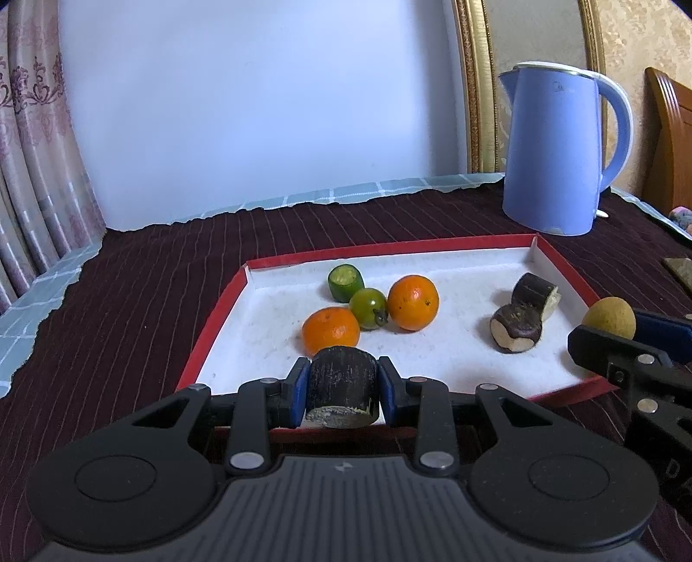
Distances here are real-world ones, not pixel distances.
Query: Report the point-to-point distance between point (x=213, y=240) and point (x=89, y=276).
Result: My estimate is 26 cm.
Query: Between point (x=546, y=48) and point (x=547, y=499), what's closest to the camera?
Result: Point (x=547, y=499) is closer to the camera.
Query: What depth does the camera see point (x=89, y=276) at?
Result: Its depth is about 46 cm.
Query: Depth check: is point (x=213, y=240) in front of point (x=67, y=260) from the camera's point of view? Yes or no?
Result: Yes.
